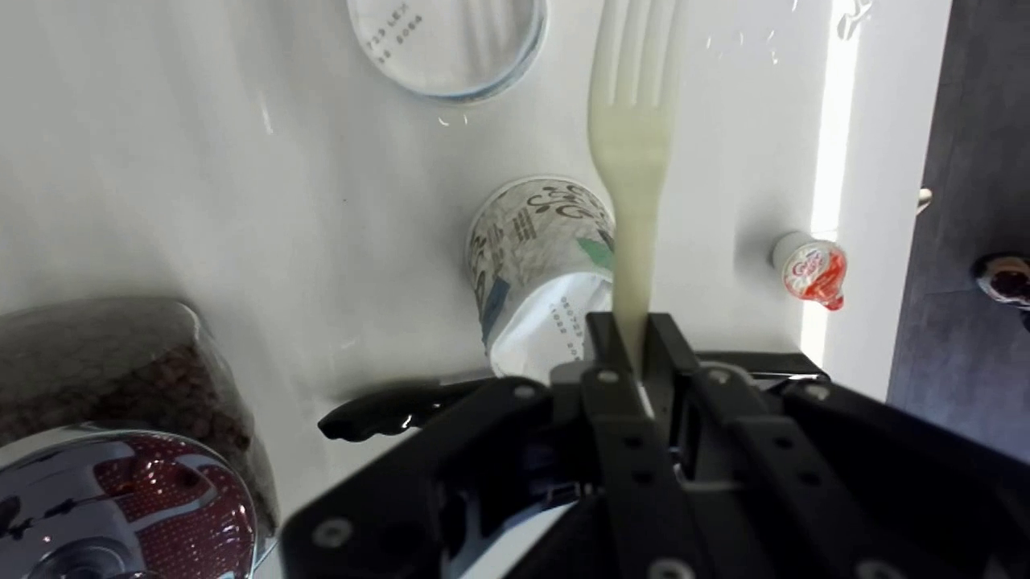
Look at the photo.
- For this image, determine the depth of the printed lid. Use a full sentence.
- The camera sees the printed lid at a depth of 12.5 inches.
- For this image, determine the depth of the jar. Use a full sentence.
- The camera sees the jar at a depth of 10.5 inches.
- For this image, determine the depth of the small tub. Use a full sentence.
- The camera sees the small tub at a depth of 12.6 inches.
- For this image, determine the depth of the fork. Use a full sentence.
- The camera sees the fork at a depth of 6.5 inches.
- For this image, determine the depth of the patterned cup. Use a full sentence.
- The camera sees the patterned cup at a depth of 9.6 inches.
